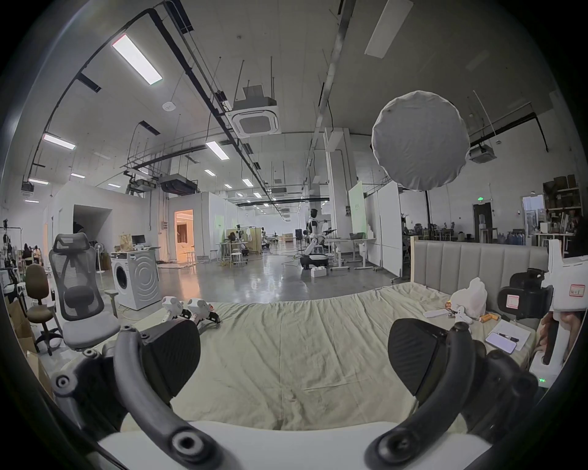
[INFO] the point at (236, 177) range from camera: 7.65 m.
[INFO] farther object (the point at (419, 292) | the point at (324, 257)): The point at (324, 257).
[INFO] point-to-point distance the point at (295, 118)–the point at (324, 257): 4.95 m.
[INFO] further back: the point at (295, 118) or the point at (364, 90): The point at (295, 118).
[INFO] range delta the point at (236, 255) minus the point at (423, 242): 4.79 m.
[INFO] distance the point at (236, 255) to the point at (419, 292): 5.71 m.
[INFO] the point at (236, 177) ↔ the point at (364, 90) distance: 6.45 m.
